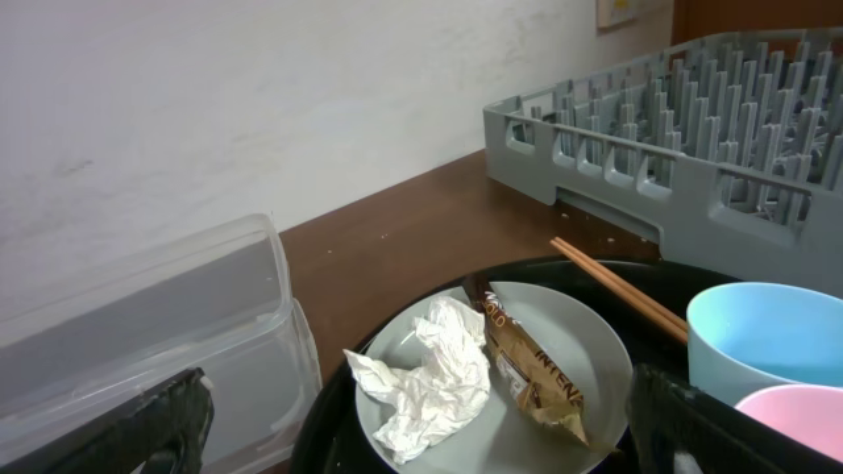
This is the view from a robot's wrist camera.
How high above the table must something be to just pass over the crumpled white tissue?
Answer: It reaches 6.4 cm.
